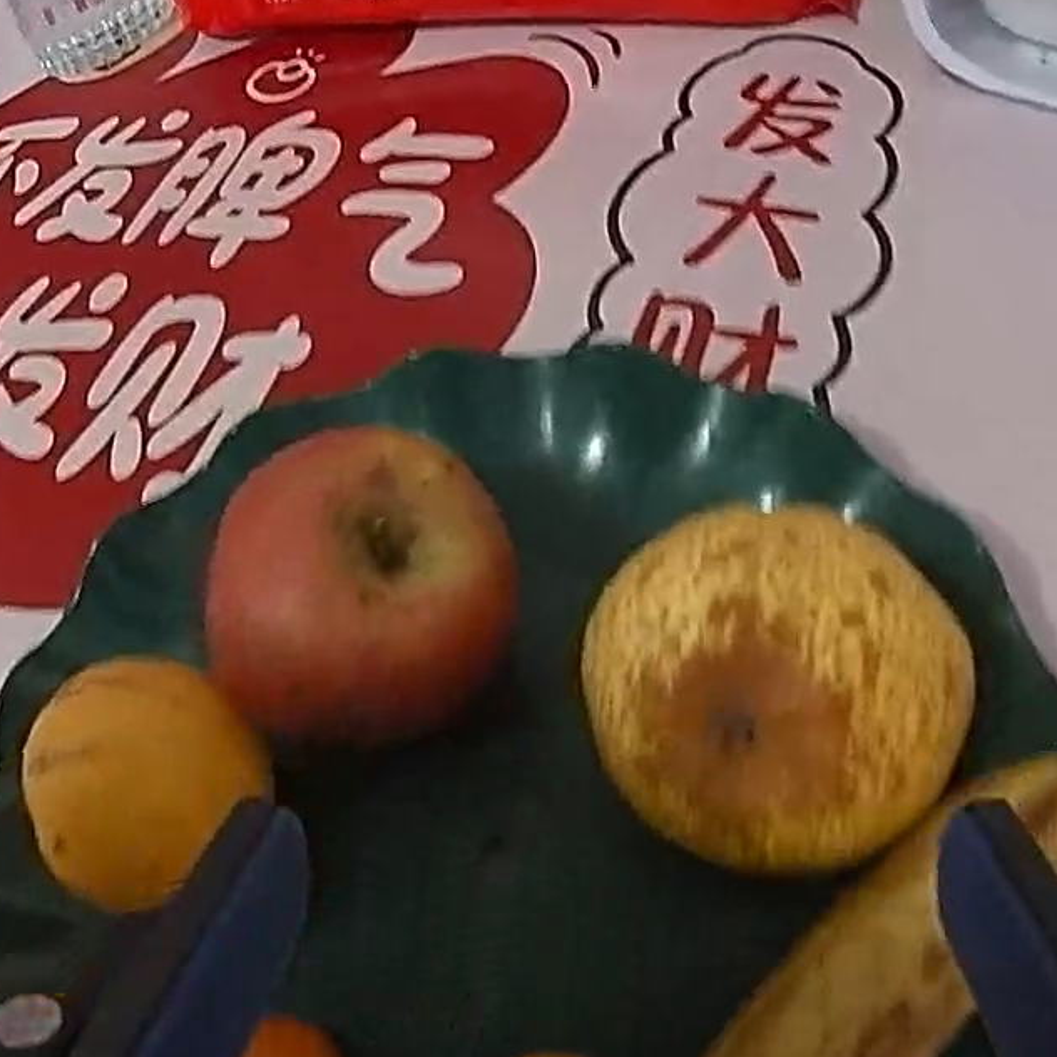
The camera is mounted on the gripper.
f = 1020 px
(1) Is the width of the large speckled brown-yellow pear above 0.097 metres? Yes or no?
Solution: no
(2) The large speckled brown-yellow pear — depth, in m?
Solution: 0.162 metres
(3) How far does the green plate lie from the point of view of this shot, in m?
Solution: 0.197 metres
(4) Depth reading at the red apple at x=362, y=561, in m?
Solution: 0.182 metres
